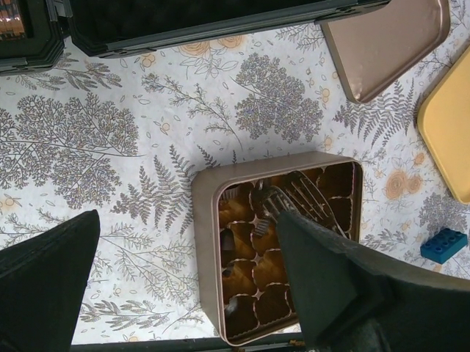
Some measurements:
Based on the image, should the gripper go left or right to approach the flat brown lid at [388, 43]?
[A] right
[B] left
[A] right
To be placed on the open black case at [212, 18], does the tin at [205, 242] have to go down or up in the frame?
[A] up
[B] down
[A] up
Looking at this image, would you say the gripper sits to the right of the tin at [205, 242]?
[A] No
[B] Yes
[A] No
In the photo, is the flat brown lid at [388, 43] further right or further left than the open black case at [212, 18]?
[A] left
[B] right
[B] right
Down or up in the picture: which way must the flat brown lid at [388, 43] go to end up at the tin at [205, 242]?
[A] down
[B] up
[A] down
